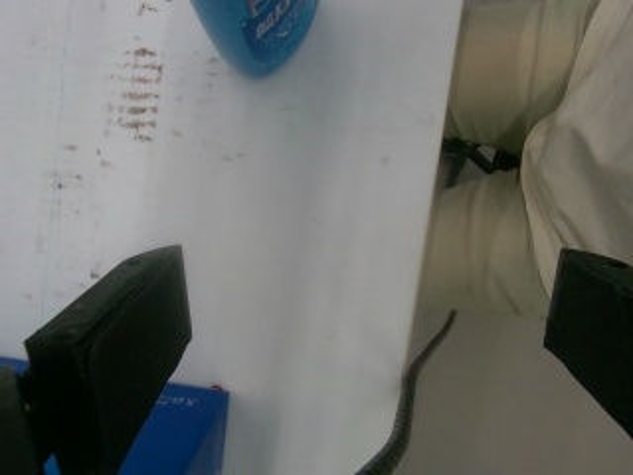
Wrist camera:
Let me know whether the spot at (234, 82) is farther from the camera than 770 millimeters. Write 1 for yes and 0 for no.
0
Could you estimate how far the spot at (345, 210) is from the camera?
339 millimeters
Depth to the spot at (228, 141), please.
339 millimeters
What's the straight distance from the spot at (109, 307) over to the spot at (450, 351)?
1034 millimeters
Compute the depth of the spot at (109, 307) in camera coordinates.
70 millimeters
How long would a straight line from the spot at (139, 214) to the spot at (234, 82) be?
129 millimeters
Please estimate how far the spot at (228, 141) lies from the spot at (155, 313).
276 millimeters
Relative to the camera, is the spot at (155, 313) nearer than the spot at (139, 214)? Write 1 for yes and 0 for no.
1
